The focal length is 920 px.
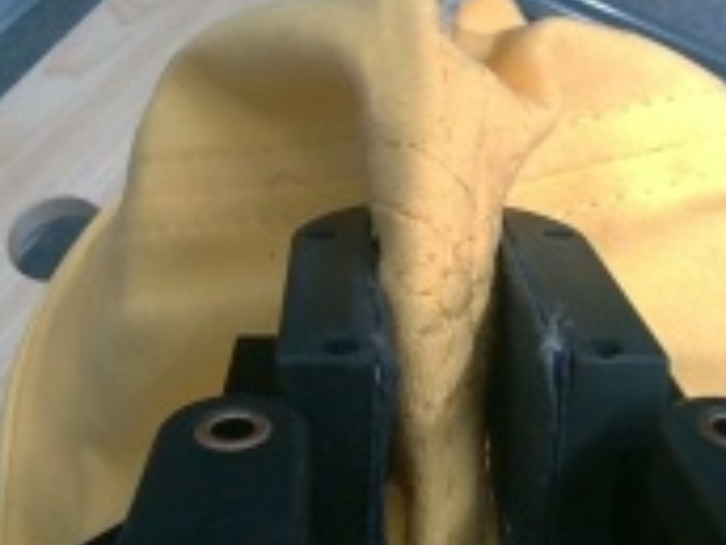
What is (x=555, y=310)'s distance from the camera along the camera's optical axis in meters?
0.084

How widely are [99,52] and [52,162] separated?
0.079m

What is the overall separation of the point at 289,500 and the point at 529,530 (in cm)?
2.9

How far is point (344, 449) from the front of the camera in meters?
0.078

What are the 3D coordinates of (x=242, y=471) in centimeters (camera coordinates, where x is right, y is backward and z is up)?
(-0.9, -6.8, -1.5)

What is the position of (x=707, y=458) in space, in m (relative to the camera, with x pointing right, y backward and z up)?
(0.026, -0.069, -0.014)

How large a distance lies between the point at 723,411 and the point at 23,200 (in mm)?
441

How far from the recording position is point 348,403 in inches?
3.05

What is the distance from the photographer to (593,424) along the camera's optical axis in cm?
7.8

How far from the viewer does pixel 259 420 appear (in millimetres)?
74

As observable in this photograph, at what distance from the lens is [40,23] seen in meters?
1.335

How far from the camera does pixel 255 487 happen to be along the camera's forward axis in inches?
2.60

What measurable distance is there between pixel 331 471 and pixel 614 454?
0.080ft

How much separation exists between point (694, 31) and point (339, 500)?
1.428m

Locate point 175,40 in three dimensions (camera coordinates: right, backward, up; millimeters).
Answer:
(-108, -522, 134)

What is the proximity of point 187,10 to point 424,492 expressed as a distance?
0.494m

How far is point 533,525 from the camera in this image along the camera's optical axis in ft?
0.272

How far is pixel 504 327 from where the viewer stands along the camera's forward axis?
9.1 centimetres
